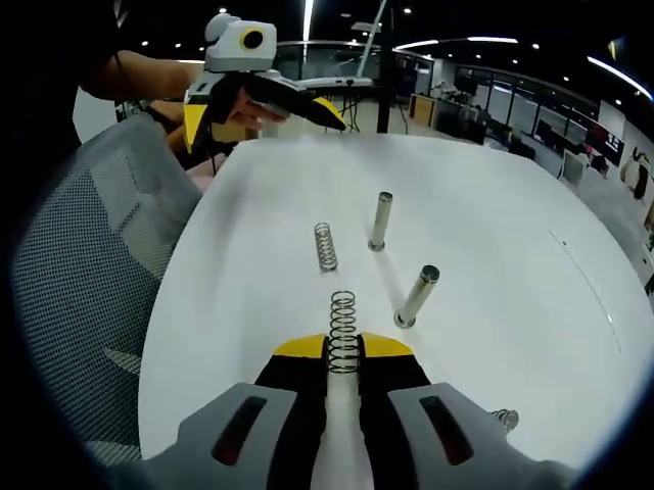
Operator: For point (x=494, y=131) and point (x=261, y=111), which is farther from the camera? Format: JSON
Robot: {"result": "point (x=494, y=131)"}
Operator: Work out how far point (x=193, y=99) is from the camera's viewpoint. Use m. Format: JSON
Robot: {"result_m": 0.125}
Operator: Quick one: depth of point (x=367, y=194)? Use m. Format: JSON
Robot: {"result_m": 0.289}
Operator: Say how far point (x=261, y=111) is from point (x=494, y=131). Use m. Format: JSON
Robot: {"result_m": 5.822}
Operator: Camera distance of point (x=224, y=172)? Use m. Format: JSON
Robot: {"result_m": 0.354}
Operator: So how far away from us is point (x=262, y=285) in this picture? Use m. Format: JSON
Robot: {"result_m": 0.174}
Operator: Does the gap between the lens and point (x=496, y=179) exceed 0.17 m? Format: JSON
Robot: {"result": true}
Operator: Tell me the distance between point (x=262, y=285) and point (x=193, y=99). Use m. Format: JSON
Robot: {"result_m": 0.177}
